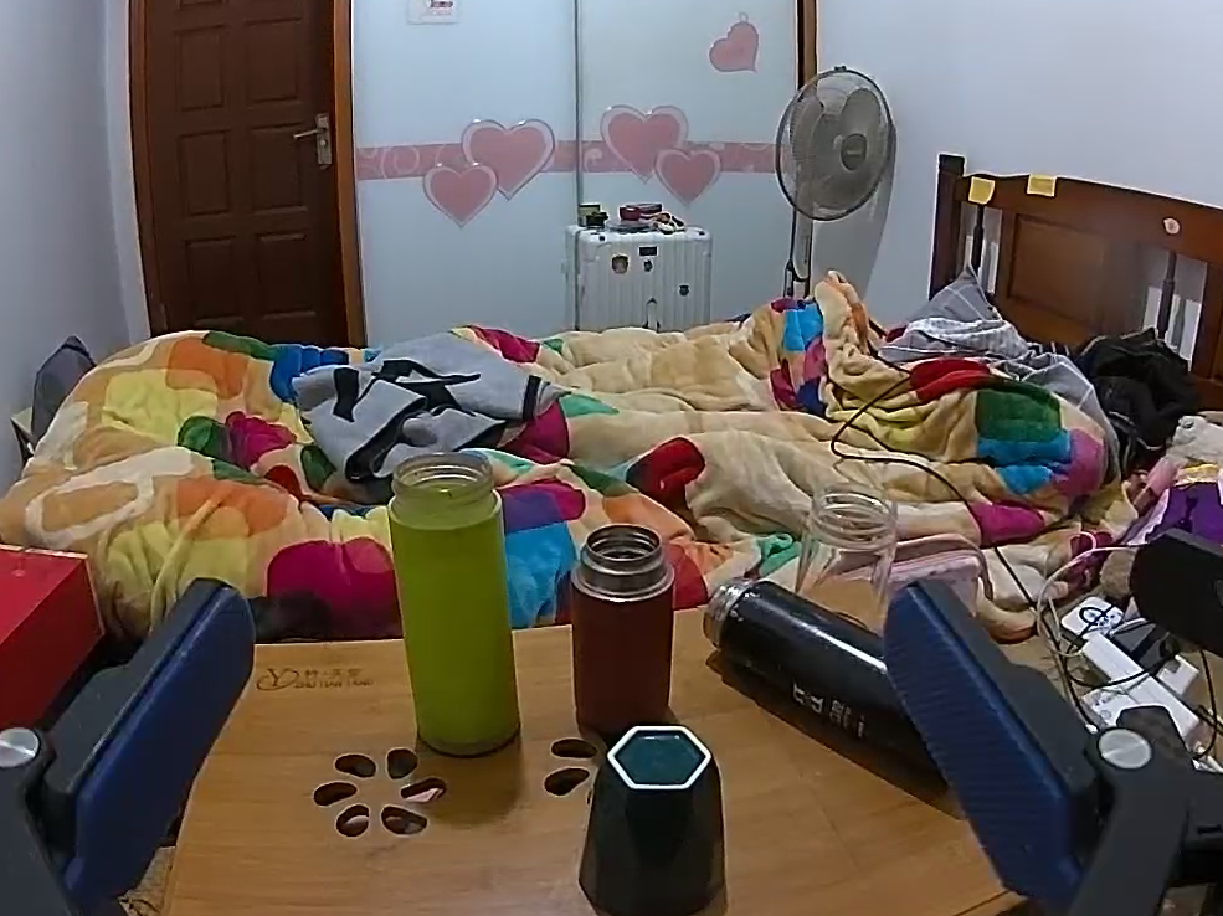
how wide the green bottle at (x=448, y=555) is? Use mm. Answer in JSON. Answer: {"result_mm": 59}
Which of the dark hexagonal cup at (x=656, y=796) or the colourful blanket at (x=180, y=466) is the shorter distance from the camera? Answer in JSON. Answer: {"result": "dark hexagonal cup"}
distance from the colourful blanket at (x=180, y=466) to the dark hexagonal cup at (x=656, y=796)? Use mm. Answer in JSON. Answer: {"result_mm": 720}
